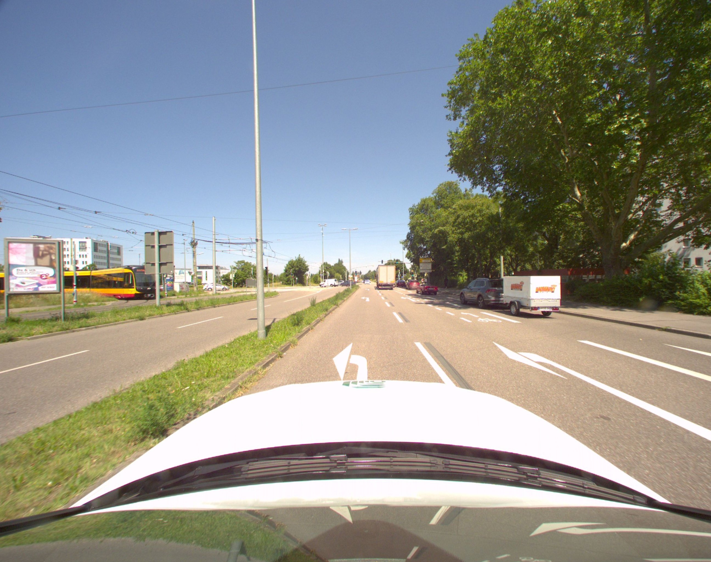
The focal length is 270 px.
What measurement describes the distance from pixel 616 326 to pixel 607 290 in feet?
22.3

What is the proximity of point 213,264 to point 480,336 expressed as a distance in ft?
118

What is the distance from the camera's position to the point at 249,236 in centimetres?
3494

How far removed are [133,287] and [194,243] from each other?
16.8 meters

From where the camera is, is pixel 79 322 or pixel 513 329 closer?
pixel 513 329

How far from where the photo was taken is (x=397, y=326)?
28.5 ft

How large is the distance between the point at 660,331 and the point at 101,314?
20.6 meters

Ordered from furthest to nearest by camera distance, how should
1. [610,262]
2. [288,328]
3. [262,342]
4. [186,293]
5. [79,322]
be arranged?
[186,293] → [610,262] → [79,322] → [288,328] → [262,342]

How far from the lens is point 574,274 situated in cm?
2098

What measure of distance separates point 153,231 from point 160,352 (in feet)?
41.2

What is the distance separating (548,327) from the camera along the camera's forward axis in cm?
837

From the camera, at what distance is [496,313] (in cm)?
1199

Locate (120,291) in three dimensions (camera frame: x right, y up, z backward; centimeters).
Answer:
(-2414, -119, -2671)

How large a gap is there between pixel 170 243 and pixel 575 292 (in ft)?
77.2

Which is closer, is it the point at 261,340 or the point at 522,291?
the point at 261,340

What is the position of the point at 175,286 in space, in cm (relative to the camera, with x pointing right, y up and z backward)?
(-2772, -110, -3999)

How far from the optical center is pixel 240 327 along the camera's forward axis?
29.8ft

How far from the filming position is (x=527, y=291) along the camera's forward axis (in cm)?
1065

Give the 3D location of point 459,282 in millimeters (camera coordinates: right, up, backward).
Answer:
(14966, -414, -40298)

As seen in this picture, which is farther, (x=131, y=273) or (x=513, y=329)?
(x=131, y=273)

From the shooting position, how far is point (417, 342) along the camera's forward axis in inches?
254

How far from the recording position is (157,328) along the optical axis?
967 cm

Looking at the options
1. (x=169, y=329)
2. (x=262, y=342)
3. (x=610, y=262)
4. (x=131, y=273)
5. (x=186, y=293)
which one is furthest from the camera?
(x=186, y=293)
